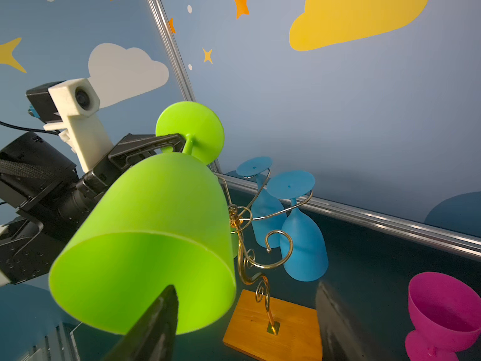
<question>To bring the disc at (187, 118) within the gripper's grasp, should the gripper travel toward the camera image's left side?</question>
<answer>yes</answer>
<question>If pixel size alone were used to judge real size, would that method underestimate or overestimate the disc relative to the pink goblet?</question>
<answer>overestimate</answer>
<question>Making a collage where they overlap and the real depth order is kept, which of the pink goblet or the disc goes in front?</question>
<answer>the disc</answer>
<question>From the camera's view, which side of the disc should you push, left or right, to slide it away from the pink goblet?</question>
<answer>right</answer>
<question>If the gripper must move toward the pink goblet, should it shift left or right in this view?</question>
<answer>right</answer>
